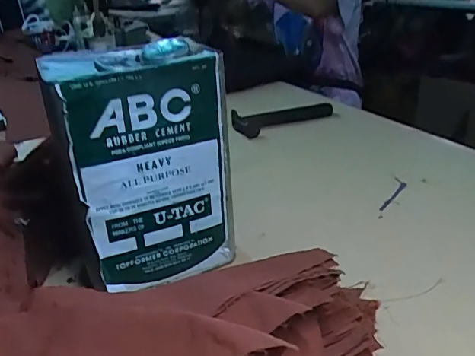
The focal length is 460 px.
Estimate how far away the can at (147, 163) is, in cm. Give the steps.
Edges: (125, 48), (159, 284)
True size ≈ 24.2 cm
Apparent size = √((159 - 125)² + (284 - 48)²) = 238 px
Distance = focal length · true size / apparent size = 460 · 24.2 / 238 = 46.8 cm
